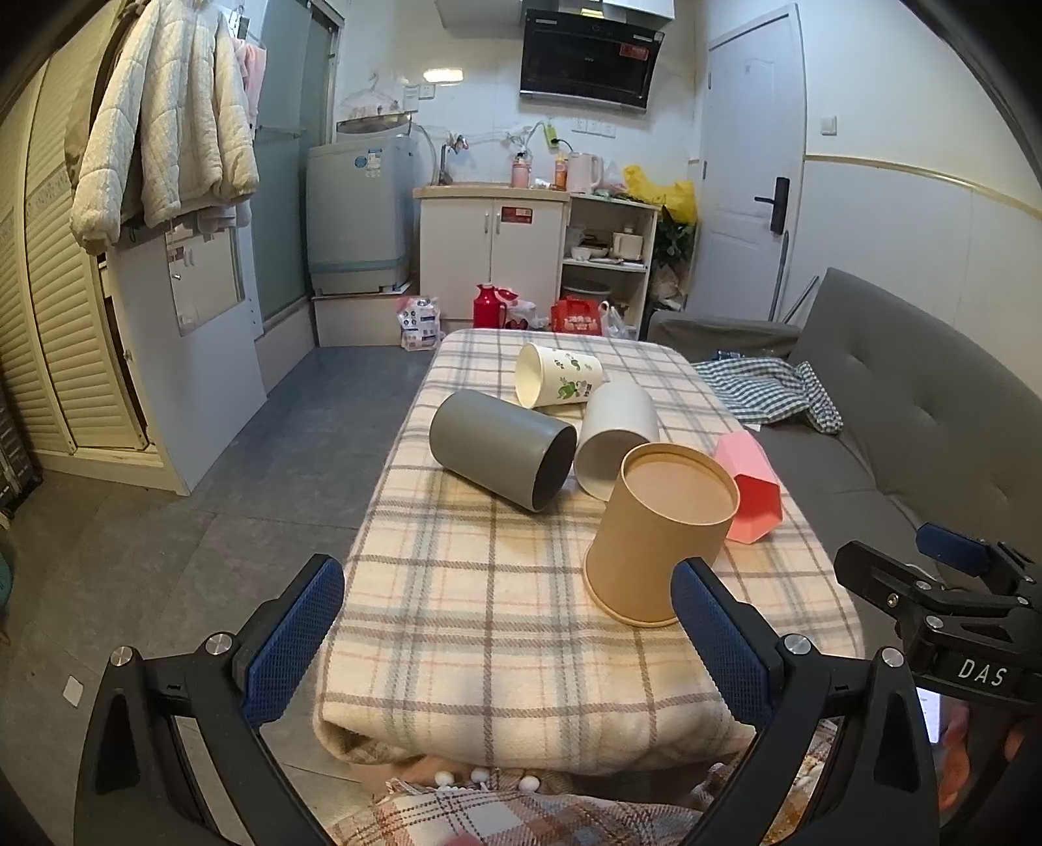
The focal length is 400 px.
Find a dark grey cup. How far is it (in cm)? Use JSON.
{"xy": [512, 450], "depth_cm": 27.9}
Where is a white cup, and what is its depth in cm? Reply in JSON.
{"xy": [548, 377], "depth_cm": 40.2}
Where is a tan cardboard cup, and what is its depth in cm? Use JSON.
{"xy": [671, 509], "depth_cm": 20.0}
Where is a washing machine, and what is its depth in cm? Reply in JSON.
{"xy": [359, 177], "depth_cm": 145.8}
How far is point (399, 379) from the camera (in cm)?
164.0
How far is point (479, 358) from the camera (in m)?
0.546
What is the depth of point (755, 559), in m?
0.267
